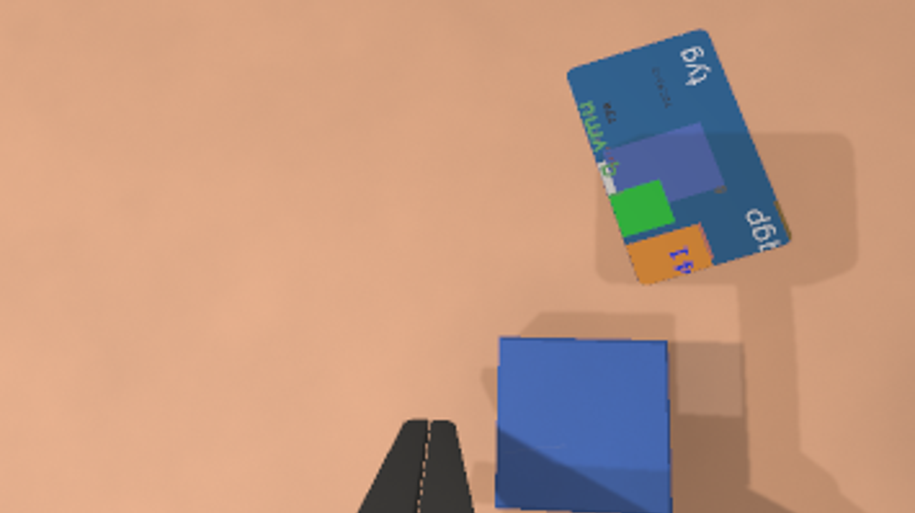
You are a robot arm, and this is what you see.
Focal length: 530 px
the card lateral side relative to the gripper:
right
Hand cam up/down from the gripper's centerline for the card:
up
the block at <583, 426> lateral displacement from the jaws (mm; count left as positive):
-39
